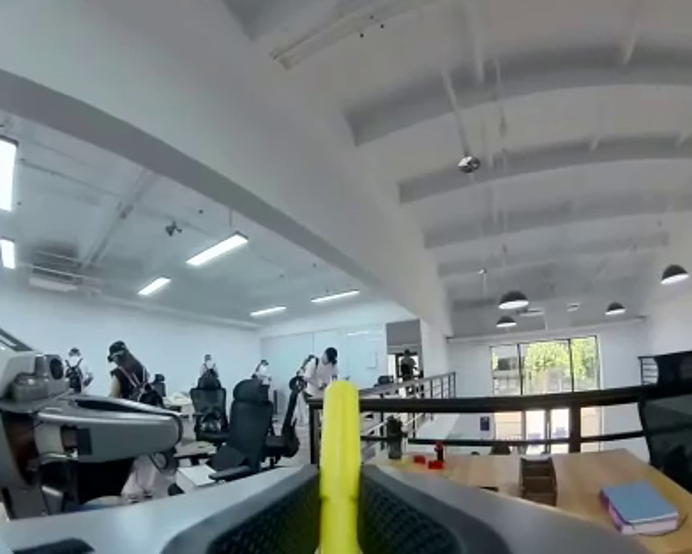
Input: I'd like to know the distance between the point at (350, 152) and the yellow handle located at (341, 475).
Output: 312 centimeters.
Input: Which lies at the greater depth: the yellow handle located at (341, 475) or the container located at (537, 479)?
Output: The container.
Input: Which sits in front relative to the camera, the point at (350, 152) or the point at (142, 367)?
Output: The point at (142, 367).
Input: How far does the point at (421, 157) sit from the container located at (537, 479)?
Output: 371 centimeters.
